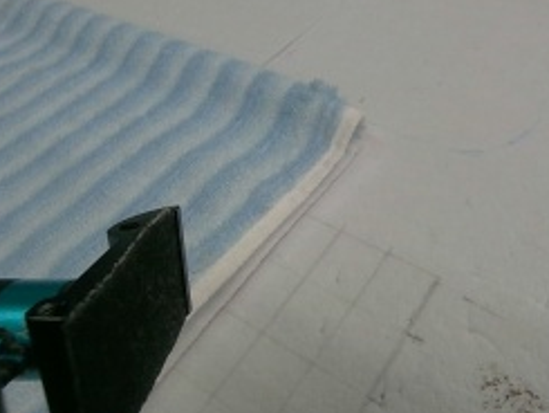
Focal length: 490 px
Distance of the towel at [68, 122] from the lens, in m? Digits only. Write 'n/a' for anything that's not in the picture.
Answer:
0.242
